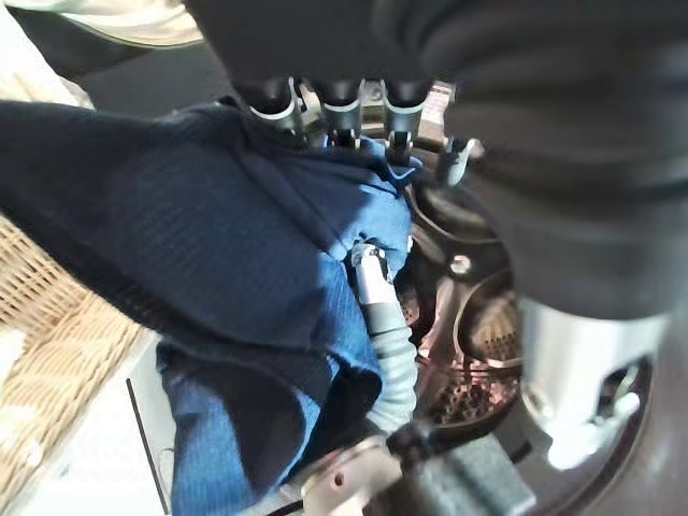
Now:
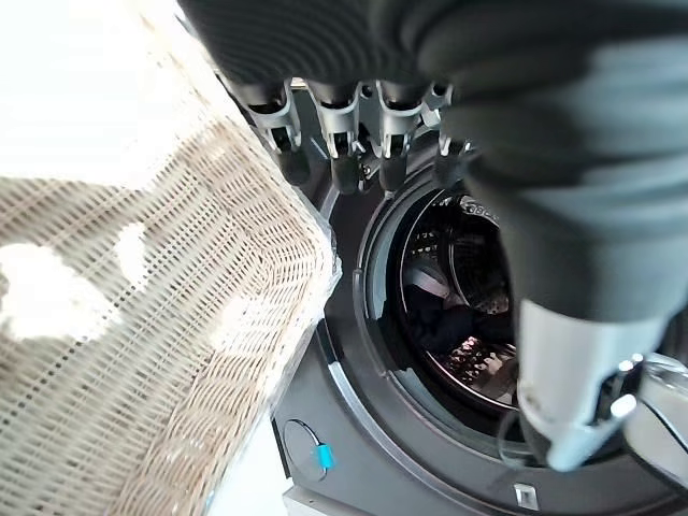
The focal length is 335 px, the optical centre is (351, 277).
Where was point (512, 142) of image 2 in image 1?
on the gripper
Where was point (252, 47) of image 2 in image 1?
on the gripper
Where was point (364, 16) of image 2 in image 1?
on the gripper
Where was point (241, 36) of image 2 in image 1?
on the gripper
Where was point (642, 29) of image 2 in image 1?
on the gripper
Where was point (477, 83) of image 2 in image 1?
on the gripper
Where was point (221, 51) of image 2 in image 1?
on the gripper
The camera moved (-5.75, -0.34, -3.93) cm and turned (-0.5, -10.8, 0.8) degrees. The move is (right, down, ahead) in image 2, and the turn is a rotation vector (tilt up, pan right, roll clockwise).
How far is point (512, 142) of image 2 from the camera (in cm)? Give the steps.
In image 1: it moves with the camera, so can't triangulate
Depth: about 6.0 cm
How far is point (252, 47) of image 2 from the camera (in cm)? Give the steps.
In image 1: it moves with the camera, so can't triangulate
Depth: about 7.4 cm
